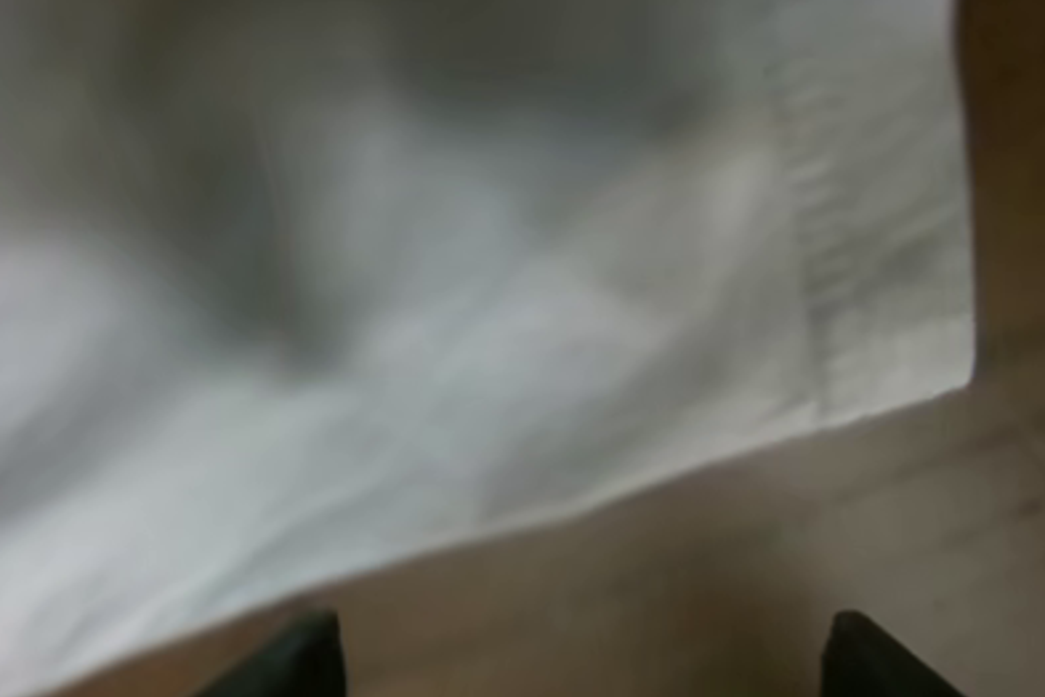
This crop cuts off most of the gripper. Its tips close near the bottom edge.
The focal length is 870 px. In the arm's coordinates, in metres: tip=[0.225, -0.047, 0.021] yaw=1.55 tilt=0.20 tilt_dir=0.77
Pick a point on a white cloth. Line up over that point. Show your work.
White cloth: at (331, 219)
Where the gripper would land: (549, 464)
Gap right in the picture ≈ -0.025 m
Gap up in the picture ≈ 0.040 m
Picture right, in the arm's axes = (cos(yaw), sin(yaw)) = (cos(1.55), sin(1.55)) = (0.021, 1.000)
Picture up, in the arm's axes = (-sin(yaw), cos(yaw)) = (-1.000, 0.021)
Move = gap right × picture right + gap up × picture up = -0.025 × (0.021, 1.000) + 0.040 × (-1.000, 0.021) = (-0.041, -0.024) m
Target = tip + move = (0.225, -0.047) + (-0.041, -0.024) = (0.184, -0.071) m
Distance to move = √((-0.041)² + (-0.024)²) = 0.048 m
Lined up before moving (within 0.02 m)? 0.048 ≥ 0.02, so no
